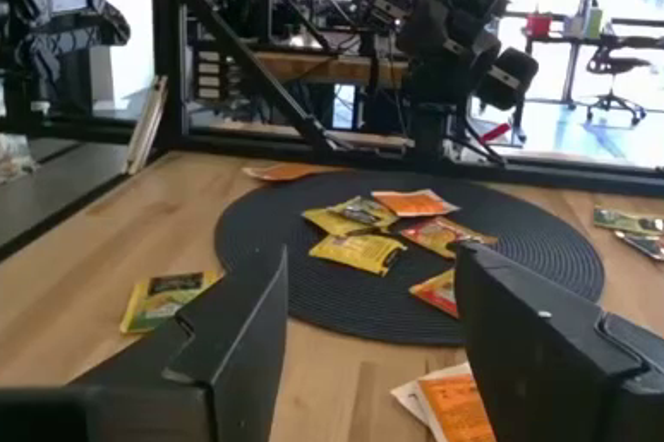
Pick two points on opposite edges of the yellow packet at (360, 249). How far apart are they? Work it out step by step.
True span ≈ 7.0 cm
Edges: (323, 239), (393, 259)
Apparent span = √((393 - 323)² + (259 - 239)²) = 73 px
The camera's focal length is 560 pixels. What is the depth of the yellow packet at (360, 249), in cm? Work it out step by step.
Depth = focal length · true span / apparent span = 560 · 7.0 / 73 = 53.7 cm
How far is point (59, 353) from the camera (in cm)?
36.8
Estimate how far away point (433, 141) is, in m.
0.752
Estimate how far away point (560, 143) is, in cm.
391.2
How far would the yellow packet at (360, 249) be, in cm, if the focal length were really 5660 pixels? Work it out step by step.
Depth = focal length · true span / apparent span = 5660 · 7.0 / 73 = 542.7 cm
